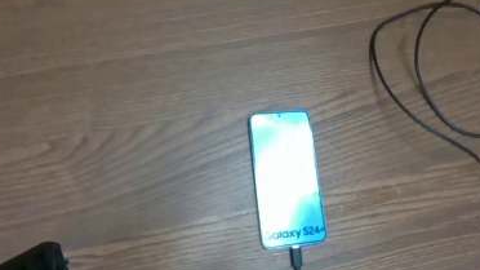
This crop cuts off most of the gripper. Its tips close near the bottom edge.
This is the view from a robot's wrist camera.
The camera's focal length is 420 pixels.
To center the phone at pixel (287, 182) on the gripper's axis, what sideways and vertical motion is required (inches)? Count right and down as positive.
(0.8, 8.4)

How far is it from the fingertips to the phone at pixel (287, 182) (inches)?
15.8

